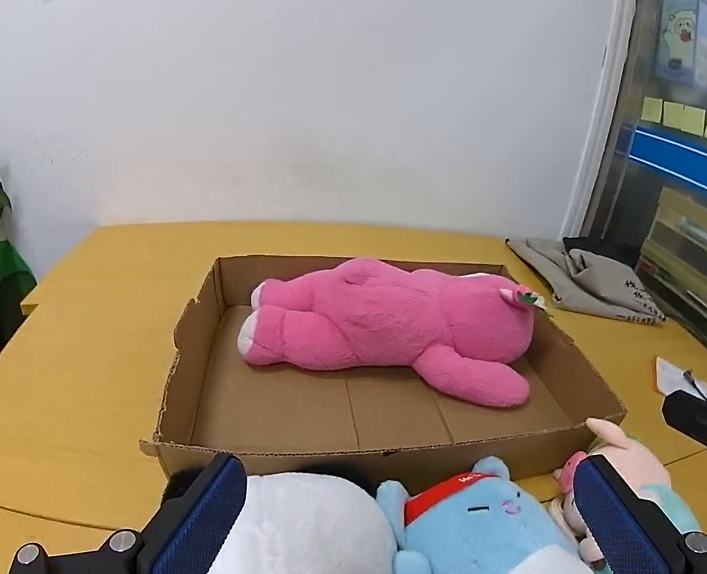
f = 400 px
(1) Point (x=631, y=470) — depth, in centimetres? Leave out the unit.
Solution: 24.0
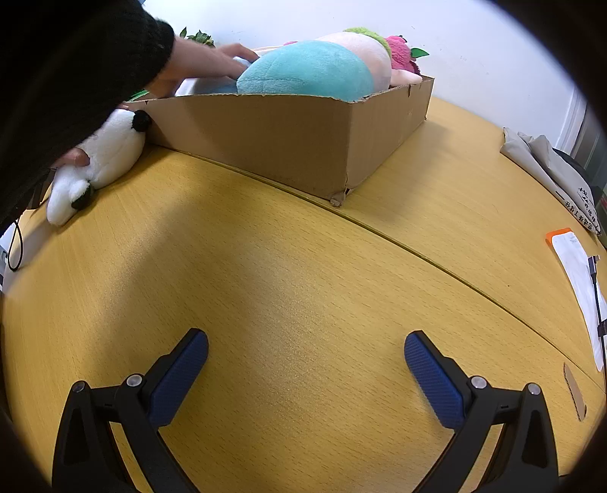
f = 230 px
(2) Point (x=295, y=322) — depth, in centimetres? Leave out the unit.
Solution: 12.2
